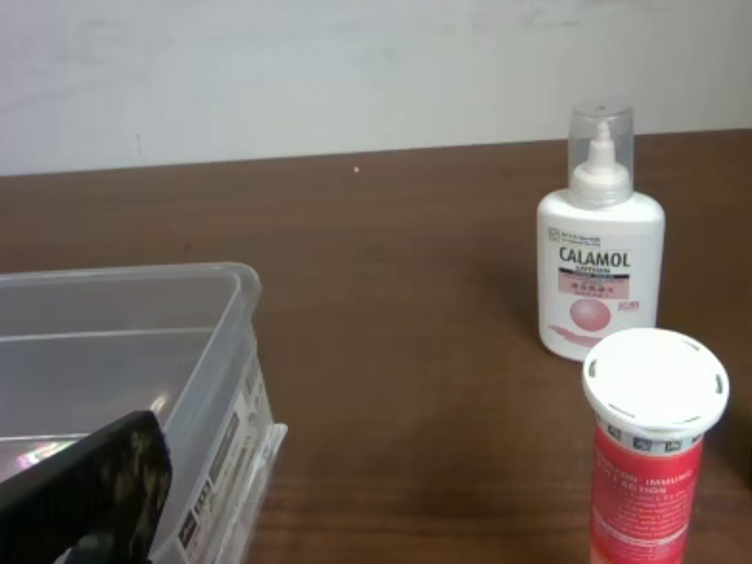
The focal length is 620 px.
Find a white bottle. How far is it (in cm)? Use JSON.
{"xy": [597, 219], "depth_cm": 29.8}
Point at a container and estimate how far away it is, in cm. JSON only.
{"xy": [14, 359], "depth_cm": 29.9}
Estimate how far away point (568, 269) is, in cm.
31.8
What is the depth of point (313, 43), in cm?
58.4
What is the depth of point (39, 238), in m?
0.527
